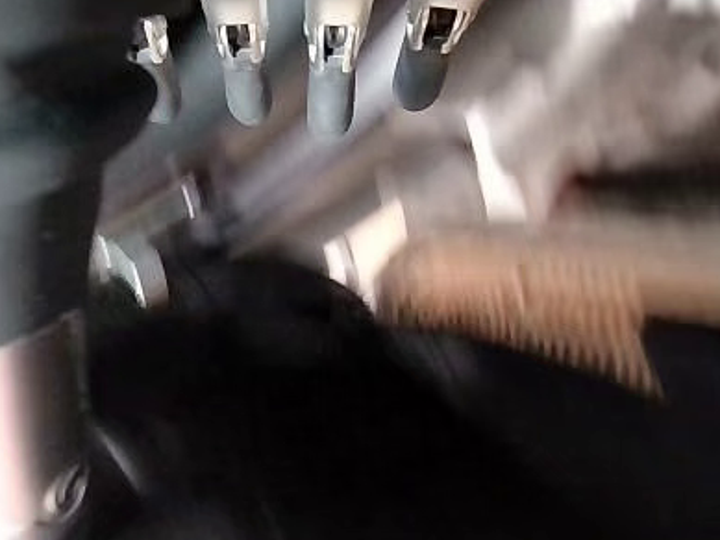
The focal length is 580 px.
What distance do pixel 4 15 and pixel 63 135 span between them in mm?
13

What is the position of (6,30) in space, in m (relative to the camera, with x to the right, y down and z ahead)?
(-0.030, -0.021, 0.046)

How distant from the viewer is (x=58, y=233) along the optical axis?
65 millimetres

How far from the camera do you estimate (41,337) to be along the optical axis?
80mm

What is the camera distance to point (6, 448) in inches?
3.43

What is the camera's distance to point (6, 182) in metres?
0.054

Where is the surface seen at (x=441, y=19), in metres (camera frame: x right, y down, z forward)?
(0.019, -0.061, 0.147)

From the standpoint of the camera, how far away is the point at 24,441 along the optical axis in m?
0.088

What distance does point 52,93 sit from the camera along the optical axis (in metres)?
0.053

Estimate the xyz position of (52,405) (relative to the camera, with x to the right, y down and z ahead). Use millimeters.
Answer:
(-50, 22, 89)

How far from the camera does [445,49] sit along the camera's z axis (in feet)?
0.525

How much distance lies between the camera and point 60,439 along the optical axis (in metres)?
0.092

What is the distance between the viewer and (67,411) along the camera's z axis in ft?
0.299

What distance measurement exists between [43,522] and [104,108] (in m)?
0.083
